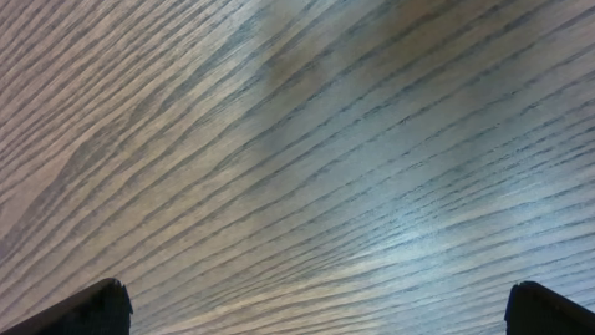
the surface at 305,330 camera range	240 millimetres
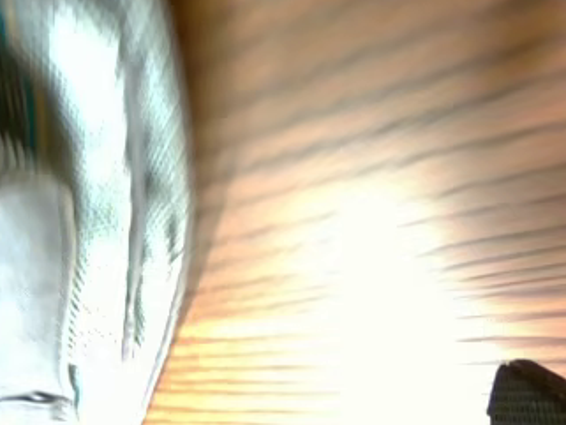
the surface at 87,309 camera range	177 millimetres
